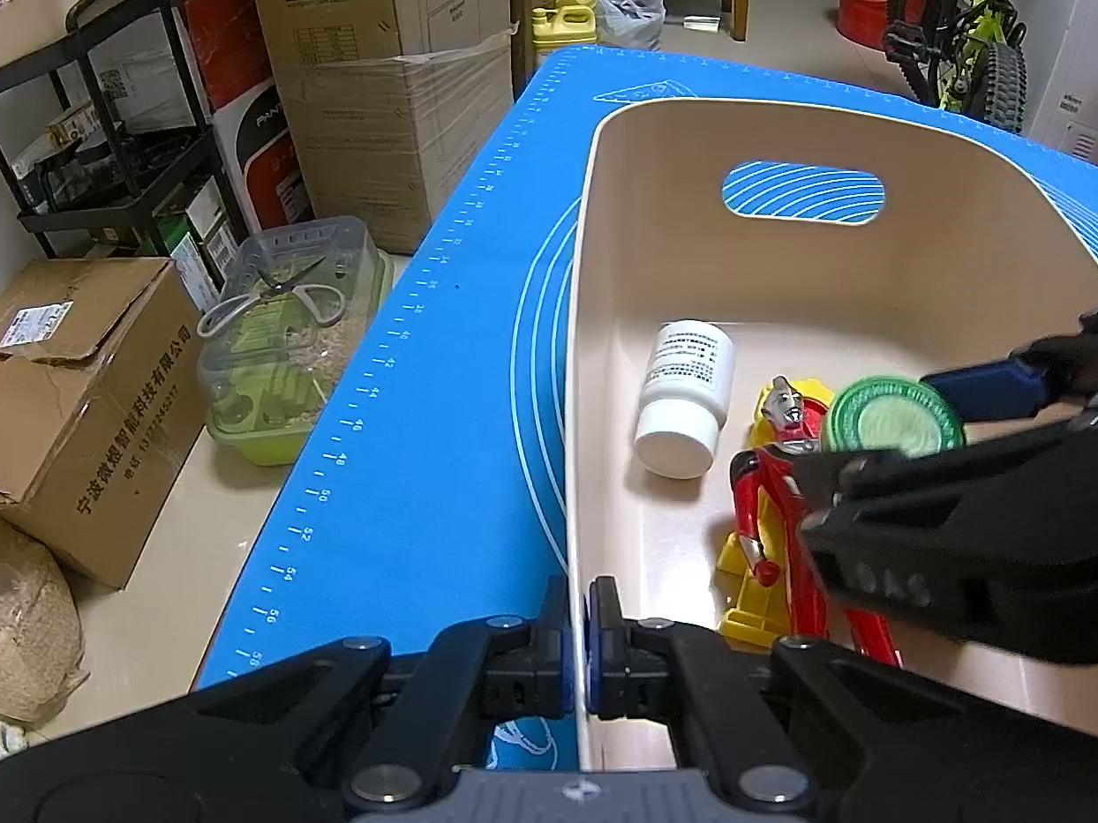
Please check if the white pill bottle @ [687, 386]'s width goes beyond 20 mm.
yes
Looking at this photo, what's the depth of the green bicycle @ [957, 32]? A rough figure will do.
803 mm
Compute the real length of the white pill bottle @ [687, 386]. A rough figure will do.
69 mm
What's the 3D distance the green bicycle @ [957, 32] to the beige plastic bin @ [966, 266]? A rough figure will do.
887 mm
